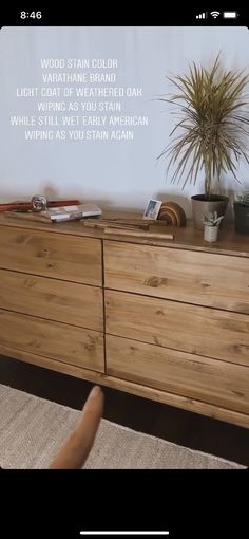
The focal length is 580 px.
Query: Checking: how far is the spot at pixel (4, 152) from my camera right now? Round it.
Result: around 3.2 m
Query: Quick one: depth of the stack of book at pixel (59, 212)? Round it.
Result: around 2.9 m
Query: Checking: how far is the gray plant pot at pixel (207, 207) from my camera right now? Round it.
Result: around 2.6 m
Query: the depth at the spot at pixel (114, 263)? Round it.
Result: around 2.7 m
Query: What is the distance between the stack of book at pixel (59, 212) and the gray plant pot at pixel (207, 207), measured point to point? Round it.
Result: around 0.7 m
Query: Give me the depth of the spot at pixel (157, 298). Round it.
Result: around 2.6 m
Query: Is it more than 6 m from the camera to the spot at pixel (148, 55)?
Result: no
